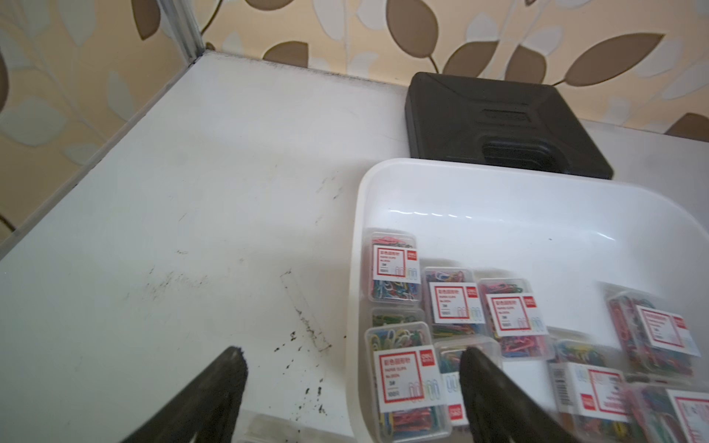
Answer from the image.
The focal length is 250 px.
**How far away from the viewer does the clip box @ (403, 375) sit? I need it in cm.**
18

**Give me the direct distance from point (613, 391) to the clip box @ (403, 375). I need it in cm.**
18

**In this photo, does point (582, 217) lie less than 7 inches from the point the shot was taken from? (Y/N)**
N.

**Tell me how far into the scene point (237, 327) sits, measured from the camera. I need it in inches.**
9

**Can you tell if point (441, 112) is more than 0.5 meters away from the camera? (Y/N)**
N.

